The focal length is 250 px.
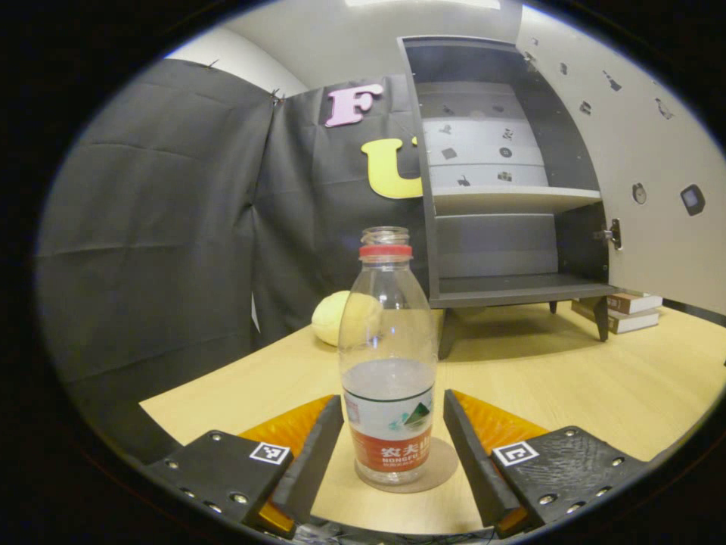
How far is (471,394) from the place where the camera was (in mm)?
286

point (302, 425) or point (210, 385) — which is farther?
point (210, 385)

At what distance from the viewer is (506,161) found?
581 mm

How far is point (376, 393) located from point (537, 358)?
1.304 ft

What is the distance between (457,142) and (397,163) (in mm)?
270

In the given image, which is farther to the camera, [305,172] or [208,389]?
[305,172]

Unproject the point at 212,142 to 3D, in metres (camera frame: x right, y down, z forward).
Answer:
(-0.684, -0.633, 0.756)

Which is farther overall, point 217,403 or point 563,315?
point 563,315

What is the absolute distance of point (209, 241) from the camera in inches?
31.27

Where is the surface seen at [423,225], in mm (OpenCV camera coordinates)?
(208, -186, 814)

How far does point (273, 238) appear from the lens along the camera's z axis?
3.225ft

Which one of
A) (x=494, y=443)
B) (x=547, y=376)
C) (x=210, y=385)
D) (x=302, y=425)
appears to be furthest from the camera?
(x=210, y=385)

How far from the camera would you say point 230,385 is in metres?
0.351

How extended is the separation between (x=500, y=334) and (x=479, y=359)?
0.146 metres

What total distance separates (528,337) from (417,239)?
1.716 feet

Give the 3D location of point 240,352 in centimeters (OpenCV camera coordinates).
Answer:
(-51.7, 36.5, 85.9)

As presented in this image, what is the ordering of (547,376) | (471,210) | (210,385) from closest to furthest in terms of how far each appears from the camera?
(547,376)
(210,385)
(471,210)

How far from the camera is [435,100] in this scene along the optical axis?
2.063 ft

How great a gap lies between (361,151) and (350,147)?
0.061 metres

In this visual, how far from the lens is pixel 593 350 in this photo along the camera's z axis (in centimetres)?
28.5

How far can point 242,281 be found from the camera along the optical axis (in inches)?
36.26

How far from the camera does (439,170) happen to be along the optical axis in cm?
64.9

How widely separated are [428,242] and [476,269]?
294 millimetres
